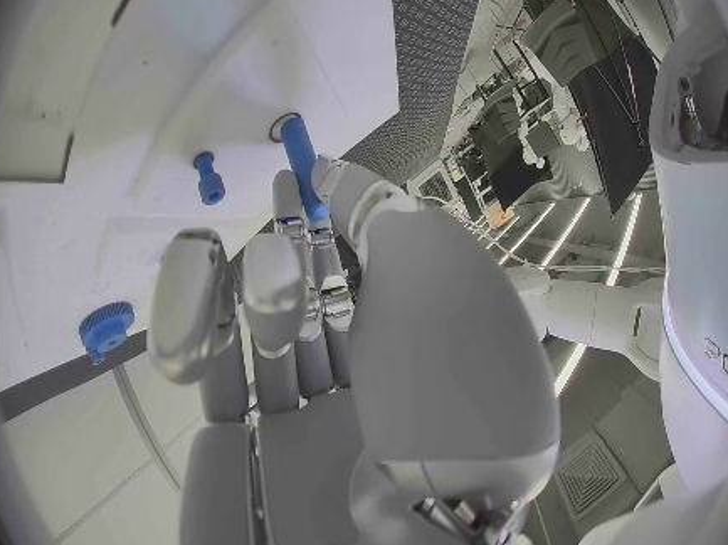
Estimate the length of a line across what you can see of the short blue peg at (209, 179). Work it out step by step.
True span ≈ 2.4 cm
Edge pixels: (204, 151), (214, 204)
Apparent span = √((214 - 204)² + (204 - 151)²) = 54 px
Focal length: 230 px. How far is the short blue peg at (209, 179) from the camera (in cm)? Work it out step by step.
Distance from the camera = focal length × true span / apparent span = 230 × 2.4 / 54 = 10.2 cm
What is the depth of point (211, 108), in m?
0.078
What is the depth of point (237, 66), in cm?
7.2
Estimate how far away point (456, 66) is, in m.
0.200
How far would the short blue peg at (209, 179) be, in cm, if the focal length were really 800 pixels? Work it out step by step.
Distance from the camera = focal length × true span / apparent span = 800 × 2.4 / 54 = 35.6 cm
